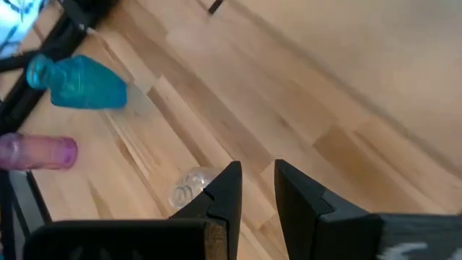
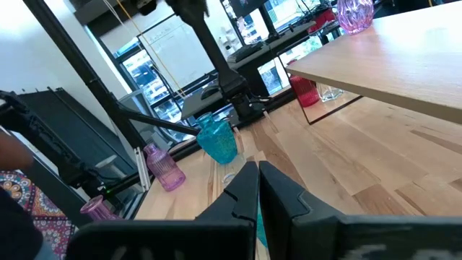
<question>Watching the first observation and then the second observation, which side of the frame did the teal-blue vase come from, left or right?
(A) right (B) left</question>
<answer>B</answer>
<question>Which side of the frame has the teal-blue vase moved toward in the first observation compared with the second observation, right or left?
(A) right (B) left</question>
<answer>B</answer>
